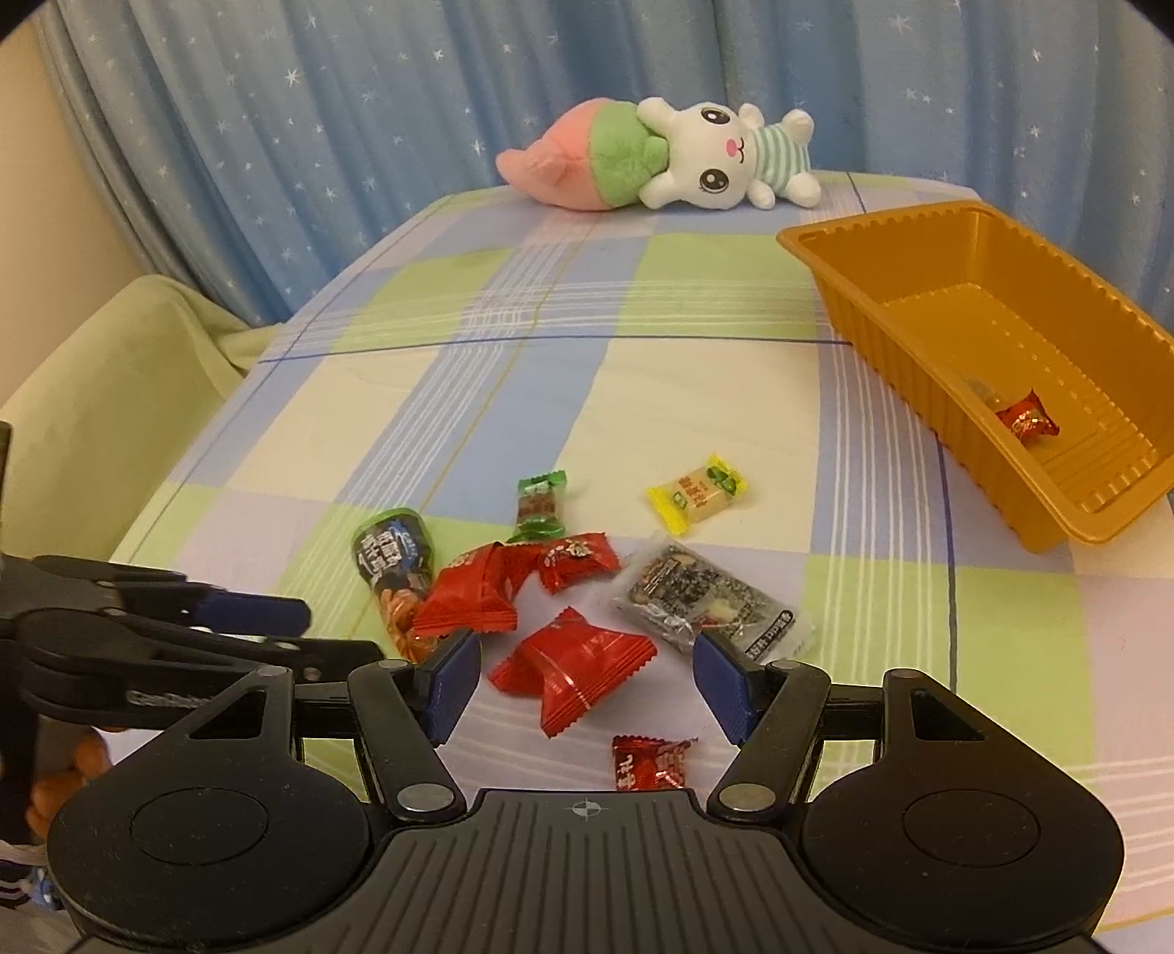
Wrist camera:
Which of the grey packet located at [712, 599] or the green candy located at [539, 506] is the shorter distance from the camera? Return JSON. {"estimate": "grey packet"}
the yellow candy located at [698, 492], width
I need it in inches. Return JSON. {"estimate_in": 1.0}
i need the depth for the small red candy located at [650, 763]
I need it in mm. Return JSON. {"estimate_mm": 185}
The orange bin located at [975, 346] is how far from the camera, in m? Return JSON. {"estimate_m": 0.297}
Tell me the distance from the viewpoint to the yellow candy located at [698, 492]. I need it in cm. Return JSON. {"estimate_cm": 26.7}
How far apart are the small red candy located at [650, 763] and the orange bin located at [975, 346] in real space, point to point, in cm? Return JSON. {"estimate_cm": 33.9}
